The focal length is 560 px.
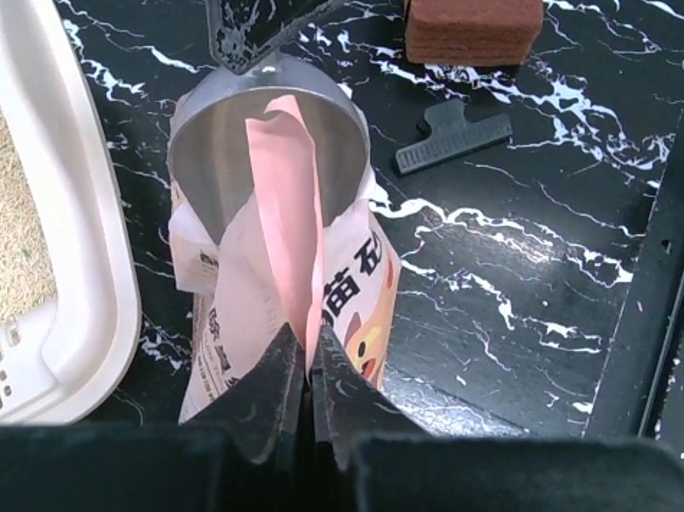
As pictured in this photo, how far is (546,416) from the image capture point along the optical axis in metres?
0.395

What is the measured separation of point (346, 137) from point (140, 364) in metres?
0.270

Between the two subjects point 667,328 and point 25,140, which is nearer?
point 25,140

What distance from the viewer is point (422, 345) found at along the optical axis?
0.408 meters

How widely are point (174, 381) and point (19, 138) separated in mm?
190

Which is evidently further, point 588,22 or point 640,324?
point 588,22

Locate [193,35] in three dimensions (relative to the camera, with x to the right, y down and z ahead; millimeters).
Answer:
(-131, -195, 490)

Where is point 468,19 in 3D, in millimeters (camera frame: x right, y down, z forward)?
(96, -181, 435)

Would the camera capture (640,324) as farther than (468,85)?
No

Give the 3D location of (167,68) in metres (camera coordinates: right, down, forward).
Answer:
(-0.151, -0.162, 0.479)

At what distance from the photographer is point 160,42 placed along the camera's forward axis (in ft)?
1.599

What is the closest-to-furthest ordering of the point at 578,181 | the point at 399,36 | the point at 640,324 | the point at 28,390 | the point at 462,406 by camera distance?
the point at 28,390
the point at 462,406
the point at 640,324
the point at 578,181
the point at 399,36

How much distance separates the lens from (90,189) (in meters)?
0.342

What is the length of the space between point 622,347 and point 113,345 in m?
0.351

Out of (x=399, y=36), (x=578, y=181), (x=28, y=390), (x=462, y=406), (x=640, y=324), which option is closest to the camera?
(x=28, y=390)

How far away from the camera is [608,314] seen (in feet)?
1.379

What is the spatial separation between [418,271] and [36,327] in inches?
10.26

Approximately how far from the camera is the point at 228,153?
216 mm

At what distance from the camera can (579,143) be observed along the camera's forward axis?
46.6 centimetres

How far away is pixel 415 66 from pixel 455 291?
0.200m

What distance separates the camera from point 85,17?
1.622 feet

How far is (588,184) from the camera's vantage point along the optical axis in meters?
0.454

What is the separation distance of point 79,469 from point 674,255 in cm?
49.6
